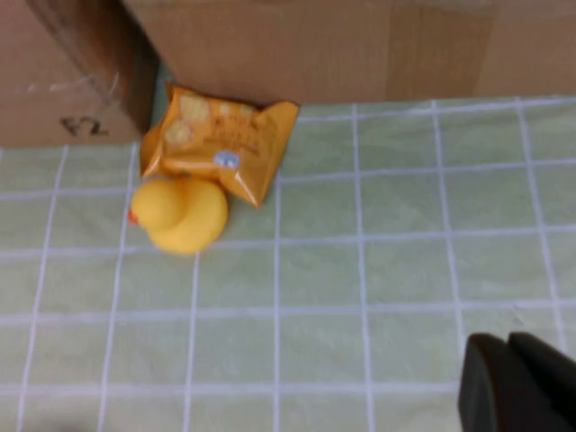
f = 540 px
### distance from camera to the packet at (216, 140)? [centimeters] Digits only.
33.0

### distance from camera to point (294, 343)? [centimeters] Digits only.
30.2

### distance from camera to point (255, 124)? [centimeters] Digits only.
33.6

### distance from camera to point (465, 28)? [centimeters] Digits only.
28.0

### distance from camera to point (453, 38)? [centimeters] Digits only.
28.9

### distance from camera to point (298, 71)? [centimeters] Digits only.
32.2

